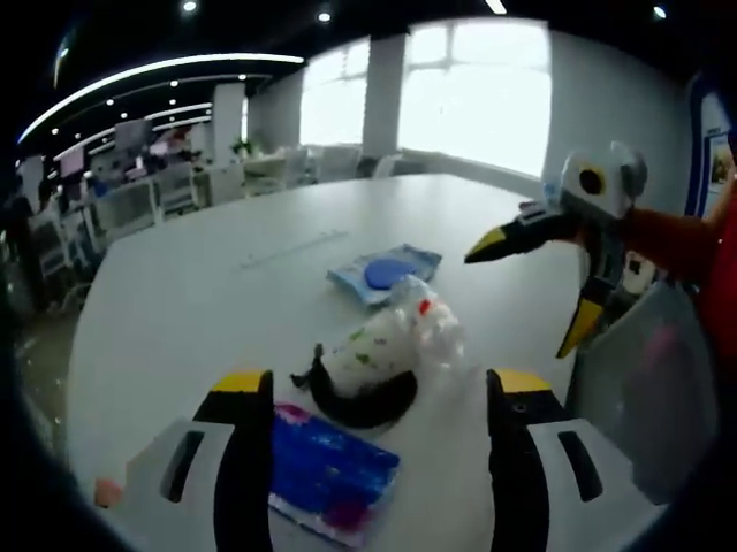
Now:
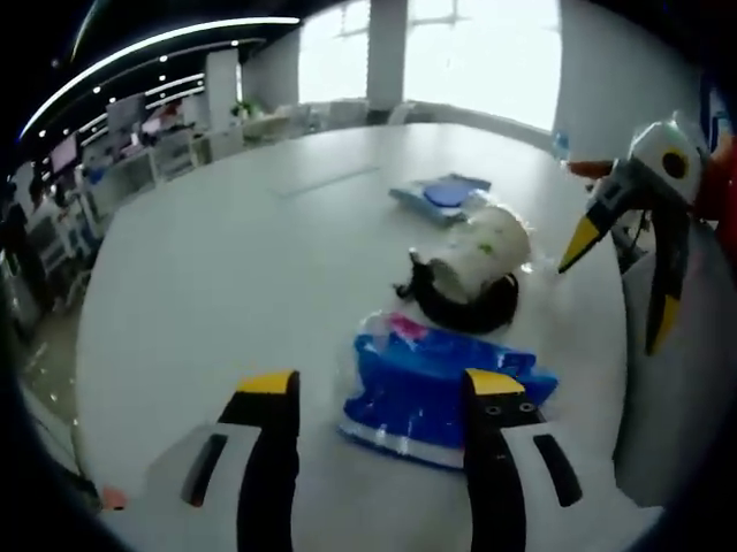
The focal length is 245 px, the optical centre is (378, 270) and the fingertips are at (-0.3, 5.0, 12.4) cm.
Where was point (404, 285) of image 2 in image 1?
[301, 376]
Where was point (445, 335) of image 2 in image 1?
[320, 426]
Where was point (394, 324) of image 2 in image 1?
[282, 410]
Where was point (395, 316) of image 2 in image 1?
[284, 404]
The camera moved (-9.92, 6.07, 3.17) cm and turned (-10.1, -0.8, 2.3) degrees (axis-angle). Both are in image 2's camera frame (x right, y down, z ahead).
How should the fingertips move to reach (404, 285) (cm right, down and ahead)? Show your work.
Match in image 1: (301, 376)
Lens distortion: too large to triangulate
Depth by eye: about 22.4 cm
Right of the camera = (x - centre x) * depth / focal length = (404 - 378) * 22.4 / 245 = 2.4 cm
Down from the camera = (y - centre y) * depth / focal length = (285 - 270) * 22.4 / 245 = 1.4 cm
From the fingertips = (right, down, depth) - fingertips = (2.4, 1.4, 22.4) - (-0.3, 5.0, 12.4) = (2.7, -3.6, 10.0) cm
Between the fingers? no
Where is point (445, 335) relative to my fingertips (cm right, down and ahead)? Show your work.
Match in image 1: (320, 426)
Lens distortion: too large to triangulate
Depth by eye: about 18.4 cm
Right of the camera: about 5.3 cm
Down from the camera: about 5.1 cm
From the fingertips = (right, down, depth) - fingertips = (5.3, 5.1, 18.4) - (-0.3, 5.0, 12.4) = (5.6, 0.1, 6.0) cm
Between the fingers? no
